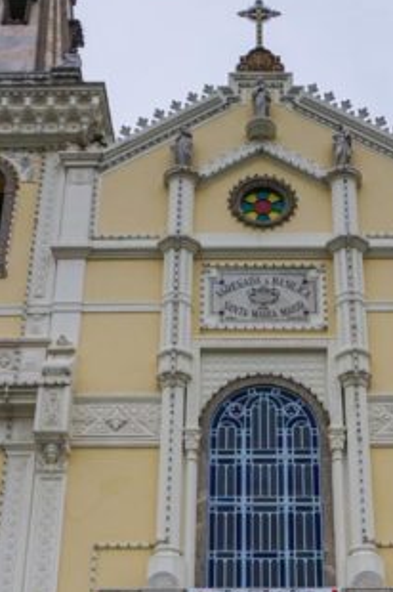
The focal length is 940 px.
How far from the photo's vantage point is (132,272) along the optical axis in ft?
61.6

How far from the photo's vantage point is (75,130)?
20.6 meters

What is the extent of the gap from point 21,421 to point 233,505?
4074 millimetres

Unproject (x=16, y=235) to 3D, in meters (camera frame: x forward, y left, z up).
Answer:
(19.46, 3.58, 1.14)

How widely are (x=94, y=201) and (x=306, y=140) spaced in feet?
15.3

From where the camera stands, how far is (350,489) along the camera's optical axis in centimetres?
1566

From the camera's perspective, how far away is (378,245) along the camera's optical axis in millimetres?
18666

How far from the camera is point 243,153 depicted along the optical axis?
20102mm

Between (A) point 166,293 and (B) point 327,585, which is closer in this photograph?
(B) point 327,585

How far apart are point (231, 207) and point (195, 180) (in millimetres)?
918

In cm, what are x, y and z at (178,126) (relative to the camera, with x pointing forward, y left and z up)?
(2085, 36, 351)

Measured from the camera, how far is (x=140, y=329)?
17987 mm

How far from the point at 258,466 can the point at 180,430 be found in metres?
1.53

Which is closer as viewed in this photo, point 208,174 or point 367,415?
point 367,415

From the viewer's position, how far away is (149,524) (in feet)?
51.3

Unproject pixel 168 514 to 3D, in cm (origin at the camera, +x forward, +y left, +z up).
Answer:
(1559, 48, -368)

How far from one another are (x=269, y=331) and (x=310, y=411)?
5.86 ft

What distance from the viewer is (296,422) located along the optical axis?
663 inches

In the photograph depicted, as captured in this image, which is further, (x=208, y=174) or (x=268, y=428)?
(x=208, y=174)

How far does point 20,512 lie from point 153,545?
7.76 feet

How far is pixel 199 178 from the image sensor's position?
777 inches
